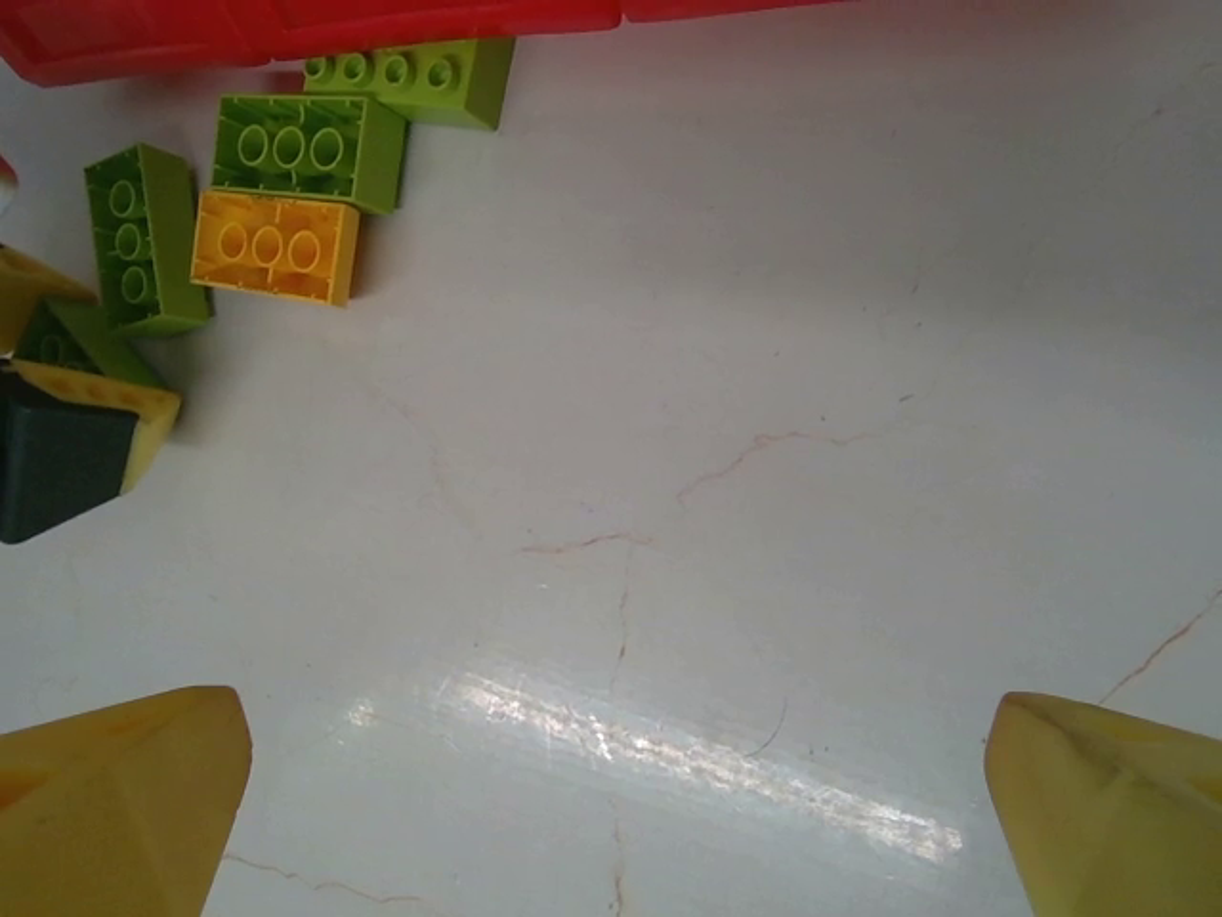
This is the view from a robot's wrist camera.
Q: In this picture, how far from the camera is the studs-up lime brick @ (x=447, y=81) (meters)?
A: 0.214 m
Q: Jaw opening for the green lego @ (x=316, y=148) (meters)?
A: 0.032 m
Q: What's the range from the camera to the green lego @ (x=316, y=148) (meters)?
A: 0.236 m
